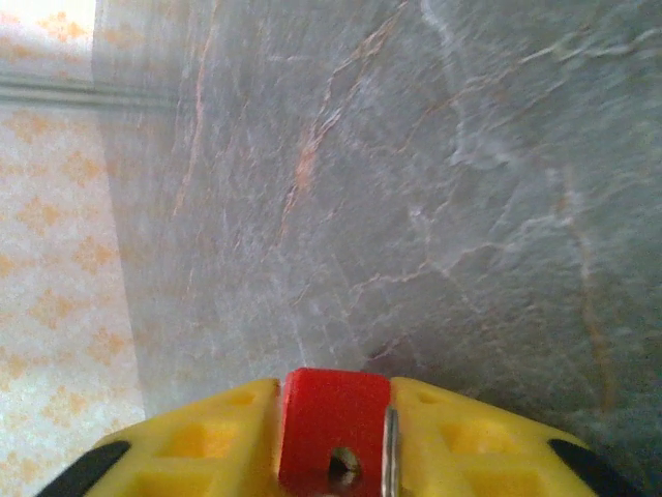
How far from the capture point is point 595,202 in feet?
0.21

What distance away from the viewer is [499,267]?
0.08 meters

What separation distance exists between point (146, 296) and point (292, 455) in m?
0.40

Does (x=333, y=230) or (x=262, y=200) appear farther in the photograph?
(x=262, y=200)

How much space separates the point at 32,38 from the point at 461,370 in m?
0.68

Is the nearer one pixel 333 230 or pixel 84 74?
pixel 333 230

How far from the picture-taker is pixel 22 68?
580 millimetres

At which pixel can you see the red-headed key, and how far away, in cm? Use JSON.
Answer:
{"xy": [333, 414], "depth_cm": 7.9}

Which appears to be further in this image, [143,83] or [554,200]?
[143,83]

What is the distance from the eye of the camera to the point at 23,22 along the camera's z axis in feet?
1.64

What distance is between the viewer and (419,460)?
0.208 feet

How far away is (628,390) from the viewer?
6.2cm

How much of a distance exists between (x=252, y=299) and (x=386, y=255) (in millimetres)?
97

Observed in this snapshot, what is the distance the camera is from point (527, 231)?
7.3 centimetres

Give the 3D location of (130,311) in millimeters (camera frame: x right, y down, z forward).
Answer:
(-280, 90, 550)

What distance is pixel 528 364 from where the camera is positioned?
0.08 m

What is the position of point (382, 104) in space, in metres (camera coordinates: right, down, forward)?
(0.012, -0.035, 0.099)

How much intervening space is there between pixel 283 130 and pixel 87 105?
66.1 cm
